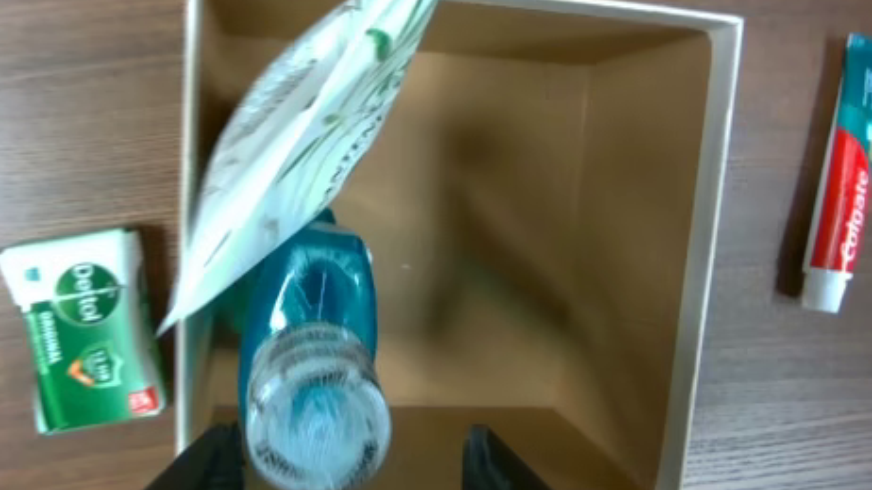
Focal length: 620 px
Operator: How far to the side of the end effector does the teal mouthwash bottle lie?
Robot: Just about 0.8 cm to the left.
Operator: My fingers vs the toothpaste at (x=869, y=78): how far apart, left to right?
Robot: Something like 26.5 cm to the right.
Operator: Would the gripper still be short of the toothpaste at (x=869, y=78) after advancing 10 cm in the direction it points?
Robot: Yep.
